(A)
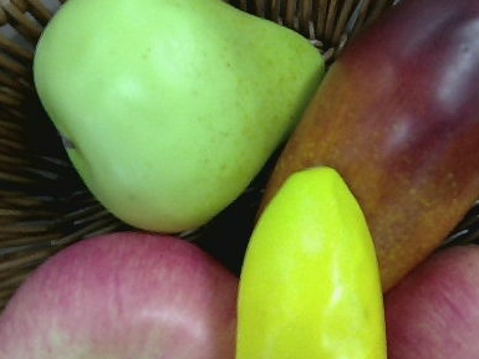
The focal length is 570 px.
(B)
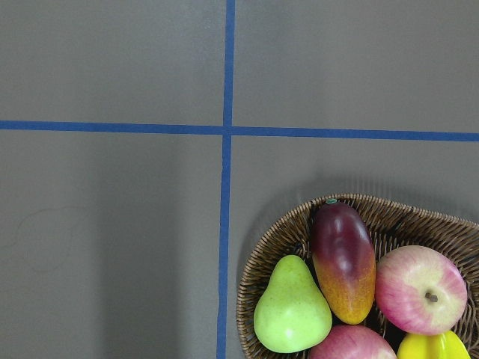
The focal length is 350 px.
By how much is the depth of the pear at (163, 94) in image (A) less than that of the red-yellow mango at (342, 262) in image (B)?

0.166 metres

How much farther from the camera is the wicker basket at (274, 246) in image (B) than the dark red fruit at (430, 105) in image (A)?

0.215 metres

